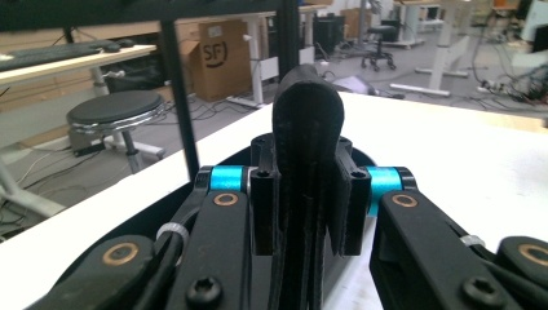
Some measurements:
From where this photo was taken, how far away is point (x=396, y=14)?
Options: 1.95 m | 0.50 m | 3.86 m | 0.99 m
3.86 m
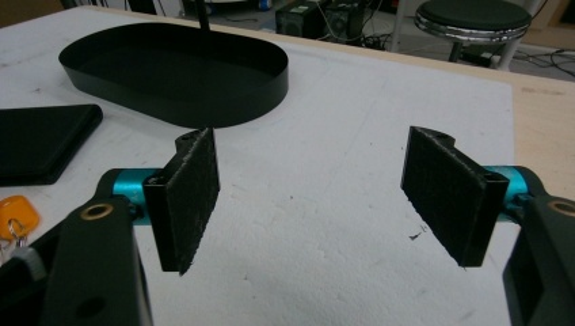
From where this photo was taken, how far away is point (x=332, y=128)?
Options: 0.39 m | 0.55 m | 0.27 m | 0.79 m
0.27 m
